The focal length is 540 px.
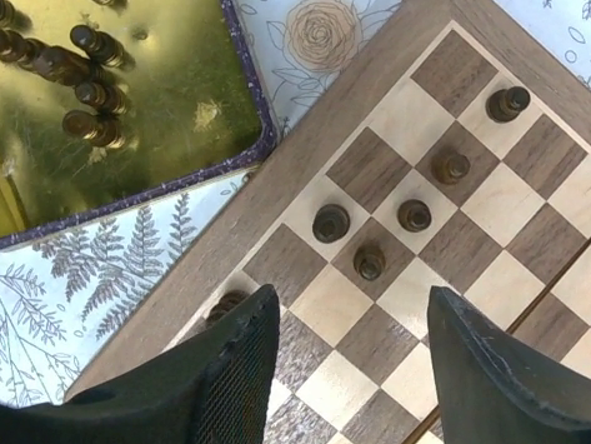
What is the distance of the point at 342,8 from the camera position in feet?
0.913

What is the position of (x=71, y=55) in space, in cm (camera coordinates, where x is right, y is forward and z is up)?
(-10.1, 26.1, 7.6)

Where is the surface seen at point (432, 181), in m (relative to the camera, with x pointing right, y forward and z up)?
(0.067, 0.256, 0.019)

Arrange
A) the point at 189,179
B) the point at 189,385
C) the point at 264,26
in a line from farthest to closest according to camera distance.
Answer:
the point at 264,26 > the point at 189,179 > the point at 189,385

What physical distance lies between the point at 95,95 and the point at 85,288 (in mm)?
103

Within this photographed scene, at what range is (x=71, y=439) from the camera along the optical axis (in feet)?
0.151

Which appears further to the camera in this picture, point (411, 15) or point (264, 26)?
point (264, 26)

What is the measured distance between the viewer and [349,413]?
26.6 centimetres

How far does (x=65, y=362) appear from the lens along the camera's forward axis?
30.5 centimetres

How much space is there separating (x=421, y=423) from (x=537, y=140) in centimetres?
15.1

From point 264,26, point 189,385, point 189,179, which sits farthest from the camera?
point 264,26

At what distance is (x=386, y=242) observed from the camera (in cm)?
25.9

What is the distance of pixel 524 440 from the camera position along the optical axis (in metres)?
0.061

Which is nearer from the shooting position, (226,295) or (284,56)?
(226,295)

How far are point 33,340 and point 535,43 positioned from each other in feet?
0.986

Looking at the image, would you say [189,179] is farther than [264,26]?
No

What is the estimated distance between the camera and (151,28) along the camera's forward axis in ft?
0.932

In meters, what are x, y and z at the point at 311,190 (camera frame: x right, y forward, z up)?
(0.008, 0.262, 0.015)

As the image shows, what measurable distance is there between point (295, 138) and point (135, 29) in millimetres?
102

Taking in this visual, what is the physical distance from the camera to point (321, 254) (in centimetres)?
26.3

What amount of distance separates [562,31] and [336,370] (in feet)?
0.687

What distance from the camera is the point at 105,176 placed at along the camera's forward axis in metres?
0.291

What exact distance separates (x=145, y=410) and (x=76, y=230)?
0.256 metres
